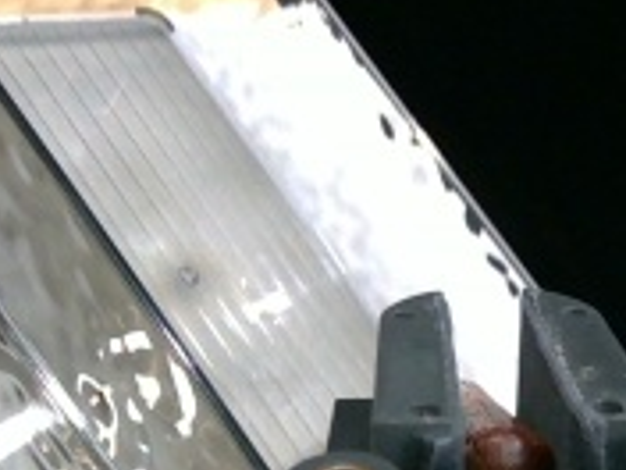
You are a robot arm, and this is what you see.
Query: how far is the surface at (489, 307) from the surface at (204, 201) in real life
Tell me briefly.
Result: 0.125 m or so.
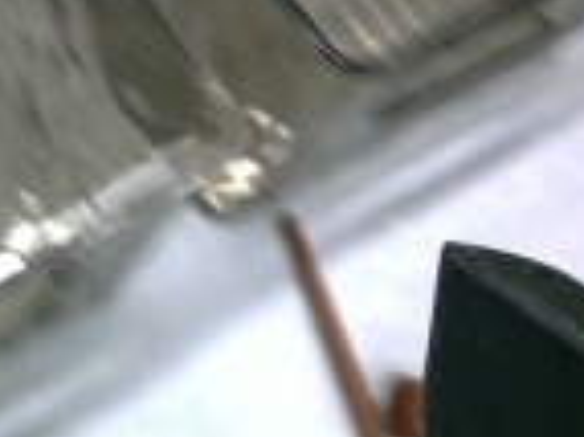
Query: how far is the surface at (394, 230) from the surface at (206, 410) in real life
Tell me briefly.
Result: 0.080 m or so.
